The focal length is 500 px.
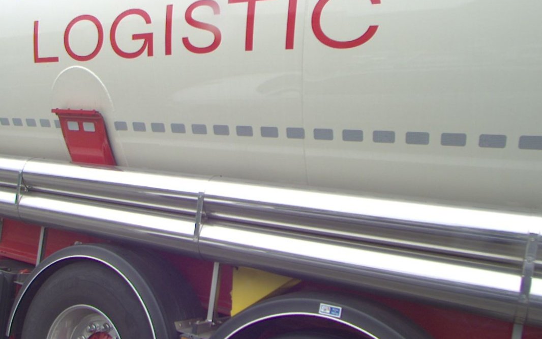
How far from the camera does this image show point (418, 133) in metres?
2.03

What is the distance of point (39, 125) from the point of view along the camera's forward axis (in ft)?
9.99

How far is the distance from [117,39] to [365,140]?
1.41 metres

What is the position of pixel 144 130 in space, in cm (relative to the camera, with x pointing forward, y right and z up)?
(269, -69, 21)

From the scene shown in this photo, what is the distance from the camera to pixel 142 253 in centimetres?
290

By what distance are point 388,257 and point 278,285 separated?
149 centimetres

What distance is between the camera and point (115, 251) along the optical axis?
3121 mm

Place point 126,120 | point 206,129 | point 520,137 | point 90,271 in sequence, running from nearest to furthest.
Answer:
point 520,137 < point 206,129 < point 126,120 < point 90,271

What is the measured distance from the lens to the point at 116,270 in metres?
3.12

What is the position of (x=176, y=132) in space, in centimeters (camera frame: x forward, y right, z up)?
(249, -48, 18)

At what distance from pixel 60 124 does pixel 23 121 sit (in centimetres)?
35

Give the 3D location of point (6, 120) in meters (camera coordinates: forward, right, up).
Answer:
(3.14, -1.74, 0.32)

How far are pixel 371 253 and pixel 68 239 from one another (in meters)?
2.23

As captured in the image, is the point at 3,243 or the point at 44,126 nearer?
the point at 44,126

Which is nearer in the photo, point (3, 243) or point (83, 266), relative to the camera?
point (83, 266)

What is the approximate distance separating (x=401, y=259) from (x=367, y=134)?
6.38 feet

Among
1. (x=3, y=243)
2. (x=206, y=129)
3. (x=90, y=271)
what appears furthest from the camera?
(x=3, y=243)

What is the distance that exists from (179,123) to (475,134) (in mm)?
1272

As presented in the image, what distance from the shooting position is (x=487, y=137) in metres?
1.95

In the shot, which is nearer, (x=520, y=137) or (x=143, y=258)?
(x=520, y=137)

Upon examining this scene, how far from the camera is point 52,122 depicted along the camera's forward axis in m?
2.98

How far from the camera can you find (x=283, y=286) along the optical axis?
8.73 ft

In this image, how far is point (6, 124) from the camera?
10.4ft
